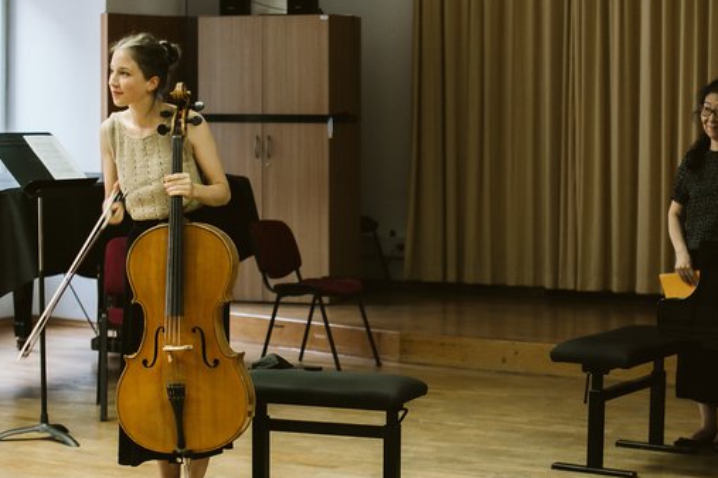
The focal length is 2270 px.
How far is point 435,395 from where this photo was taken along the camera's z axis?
10644mm

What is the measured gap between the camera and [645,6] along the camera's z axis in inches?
527

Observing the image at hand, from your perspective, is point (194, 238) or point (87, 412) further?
point (87, 412)

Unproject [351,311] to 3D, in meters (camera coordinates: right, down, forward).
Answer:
(-0.04, 0.43, 13.32)

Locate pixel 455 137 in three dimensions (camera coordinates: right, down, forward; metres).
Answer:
(0.63, -0.66, 14.72)

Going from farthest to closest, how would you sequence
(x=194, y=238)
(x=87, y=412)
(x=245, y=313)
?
(x=245, y=313)
(x=87, y=412)
(x=194, y=238)

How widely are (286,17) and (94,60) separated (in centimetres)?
120

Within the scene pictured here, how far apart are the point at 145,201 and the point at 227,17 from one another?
24.1ft

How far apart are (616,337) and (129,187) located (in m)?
2.48

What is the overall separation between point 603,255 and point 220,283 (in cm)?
798

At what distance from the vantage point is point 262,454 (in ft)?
24.3

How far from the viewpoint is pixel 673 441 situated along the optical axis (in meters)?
9.02

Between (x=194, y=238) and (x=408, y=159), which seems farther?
(x=408, y=159)

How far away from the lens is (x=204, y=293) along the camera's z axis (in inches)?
246

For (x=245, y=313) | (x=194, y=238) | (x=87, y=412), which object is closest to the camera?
(x=194, y=238)

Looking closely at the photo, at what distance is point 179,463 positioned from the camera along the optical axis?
22.0 ft

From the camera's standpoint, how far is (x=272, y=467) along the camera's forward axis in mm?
8364

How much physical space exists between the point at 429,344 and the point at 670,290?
12.6ft

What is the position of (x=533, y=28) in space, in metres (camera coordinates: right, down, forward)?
(1.09, -1.31, 14.16)

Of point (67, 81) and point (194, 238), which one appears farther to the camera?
point (67, 81)

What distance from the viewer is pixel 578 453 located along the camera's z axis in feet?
28.6

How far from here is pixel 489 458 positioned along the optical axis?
8609 millimetres

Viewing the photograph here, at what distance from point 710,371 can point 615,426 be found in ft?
3.14
